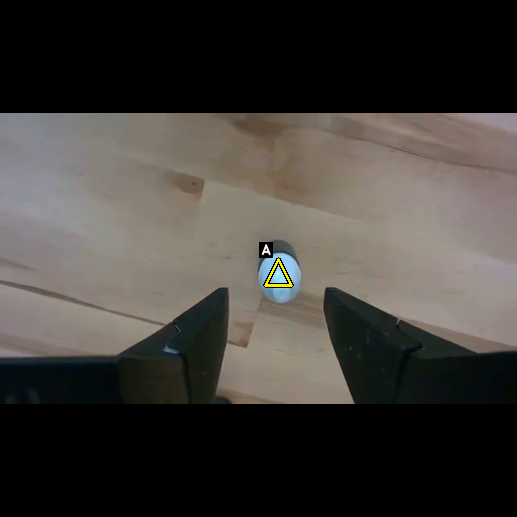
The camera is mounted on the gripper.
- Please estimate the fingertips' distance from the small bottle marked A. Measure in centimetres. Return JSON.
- {"answer_cm": 1.3}
